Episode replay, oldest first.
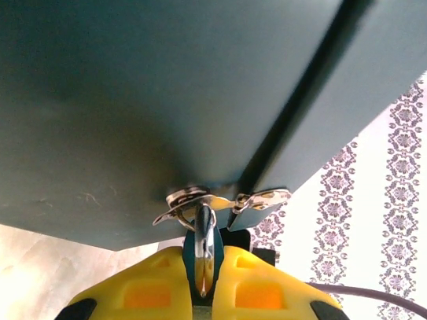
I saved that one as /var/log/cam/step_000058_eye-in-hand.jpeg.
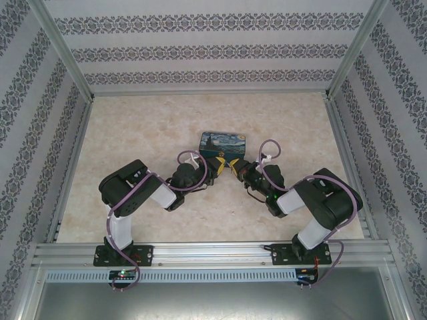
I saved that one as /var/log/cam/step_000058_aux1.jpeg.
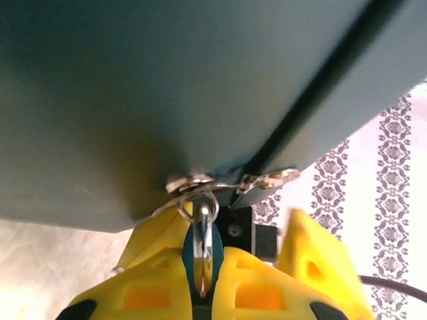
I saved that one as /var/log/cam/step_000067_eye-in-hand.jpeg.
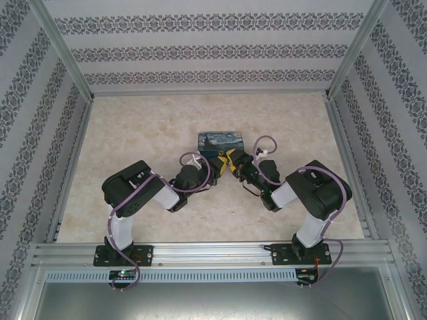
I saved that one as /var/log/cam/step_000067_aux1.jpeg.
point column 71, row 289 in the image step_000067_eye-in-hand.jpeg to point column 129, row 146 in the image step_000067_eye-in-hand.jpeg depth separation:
16.6 centimeters
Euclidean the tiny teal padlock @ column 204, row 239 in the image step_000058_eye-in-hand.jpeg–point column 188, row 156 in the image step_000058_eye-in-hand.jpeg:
1.9 centimeters
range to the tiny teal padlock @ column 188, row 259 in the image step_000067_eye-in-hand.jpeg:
8.3 centimeters
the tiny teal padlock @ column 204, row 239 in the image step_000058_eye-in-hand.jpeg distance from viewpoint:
7.1 centimeters
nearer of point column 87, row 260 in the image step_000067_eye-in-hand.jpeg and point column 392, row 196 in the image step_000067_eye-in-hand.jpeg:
Point column 87, row 260 in the image step_000067_eye-in-hand.jpeg
